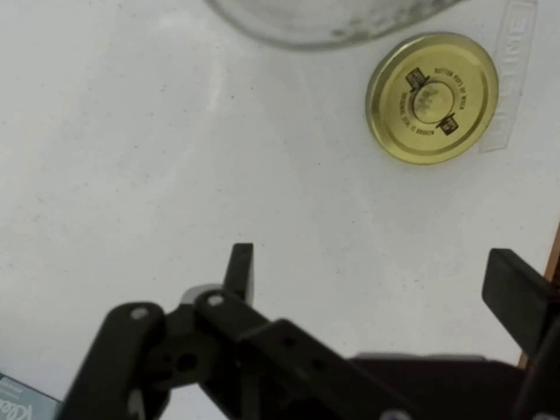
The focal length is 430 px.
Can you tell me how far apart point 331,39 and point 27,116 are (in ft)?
0.523

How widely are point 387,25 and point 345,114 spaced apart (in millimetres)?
47

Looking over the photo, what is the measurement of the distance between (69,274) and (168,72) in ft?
0.455

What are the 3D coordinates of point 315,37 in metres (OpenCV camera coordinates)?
(0.018, -0.085, 0.210)

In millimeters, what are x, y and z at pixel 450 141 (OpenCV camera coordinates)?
(91, -36, 225)

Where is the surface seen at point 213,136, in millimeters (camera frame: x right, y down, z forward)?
(-35, -39, 230)

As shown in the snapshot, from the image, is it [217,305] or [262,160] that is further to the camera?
[262,160]

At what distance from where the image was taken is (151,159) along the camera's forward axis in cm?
23.5

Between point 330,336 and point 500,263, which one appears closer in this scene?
point 500,263

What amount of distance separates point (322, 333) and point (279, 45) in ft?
0.605

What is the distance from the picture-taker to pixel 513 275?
138 mm

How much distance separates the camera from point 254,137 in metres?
0.231

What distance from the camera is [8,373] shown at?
29.6cm

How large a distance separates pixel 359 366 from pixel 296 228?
0.538 feet

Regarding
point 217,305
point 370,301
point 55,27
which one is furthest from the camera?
point 370,301

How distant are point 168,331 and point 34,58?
174 mm

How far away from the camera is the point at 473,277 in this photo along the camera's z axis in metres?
0.271

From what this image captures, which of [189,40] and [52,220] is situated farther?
[52,220]

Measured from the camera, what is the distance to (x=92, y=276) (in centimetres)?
26.6

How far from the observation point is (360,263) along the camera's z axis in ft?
0.870

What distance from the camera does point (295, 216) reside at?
0.251m

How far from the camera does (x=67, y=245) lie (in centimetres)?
25.6

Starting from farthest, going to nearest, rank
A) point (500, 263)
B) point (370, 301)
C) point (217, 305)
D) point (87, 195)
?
point (370, 301) > point (87, 195) > point (500, 263) > point (217, 305)
